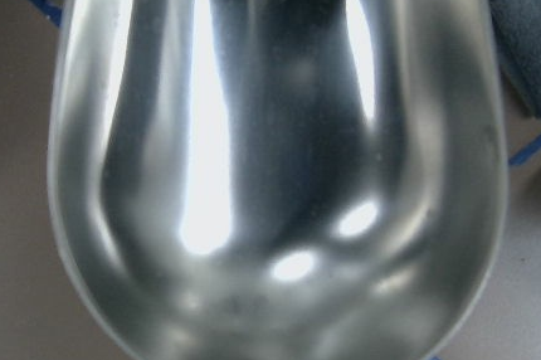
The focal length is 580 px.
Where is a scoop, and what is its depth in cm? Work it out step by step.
Position in the image: (277, 176)
Edge pixels: (66, 264), (490, 264)
Span in pixels = 490 - 66 = 424 px
True span: about 10.3 cm
Depth = focal length * true span / span in pixels = 580 * 10.3 / 424 = 14.1 cm
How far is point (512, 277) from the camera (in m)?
0.434
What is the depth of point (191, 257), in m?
0.130
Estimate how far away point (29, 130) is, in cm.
30.4
